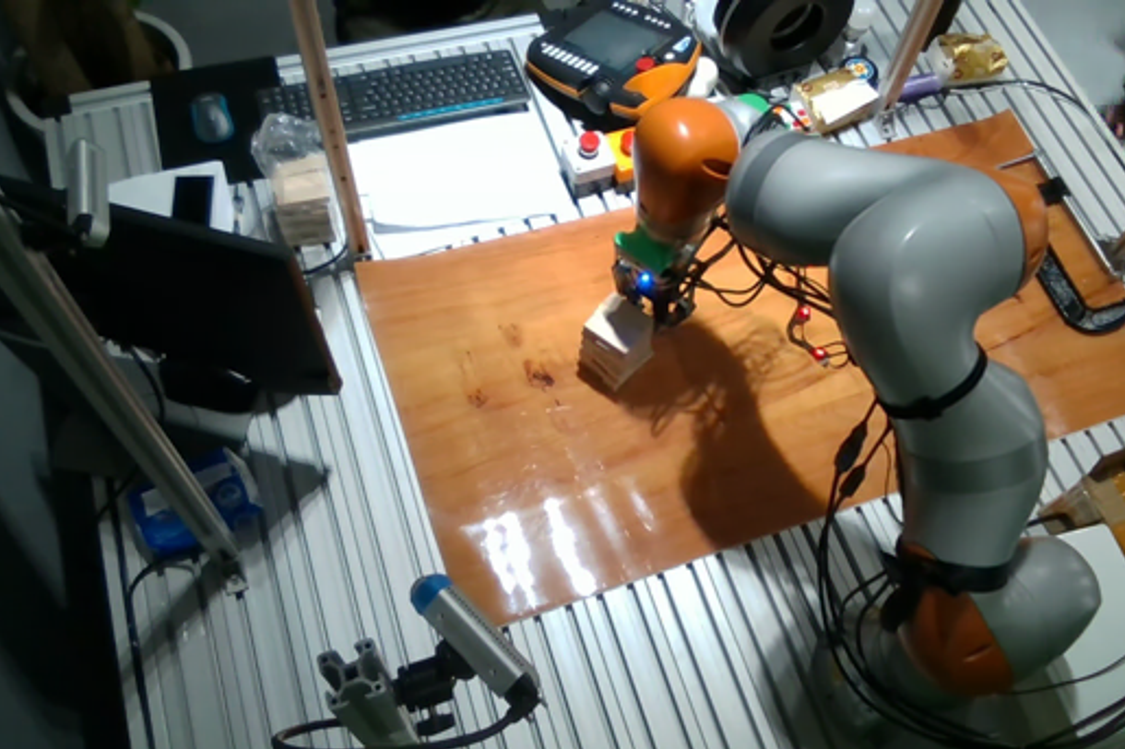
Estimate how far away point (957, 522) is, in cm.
93.0
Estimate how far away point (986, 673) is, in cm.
95.2
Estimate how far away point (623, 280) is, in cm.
145.8
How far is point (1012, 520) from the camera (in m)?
0.93
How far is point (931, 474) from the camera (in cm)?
93.5
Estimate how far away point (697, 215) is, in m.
1.21
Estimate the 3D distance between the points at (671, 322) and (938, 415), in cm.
61.2
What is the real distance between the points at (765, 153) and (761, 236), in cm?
8.4
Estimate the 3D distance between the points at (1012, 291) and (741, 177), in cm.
29.9
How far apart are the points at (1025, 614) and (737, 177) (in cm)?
51.9
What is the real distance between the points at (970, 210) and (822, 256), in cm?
18.6
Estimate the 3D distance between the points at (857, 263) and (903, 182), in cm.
14.0
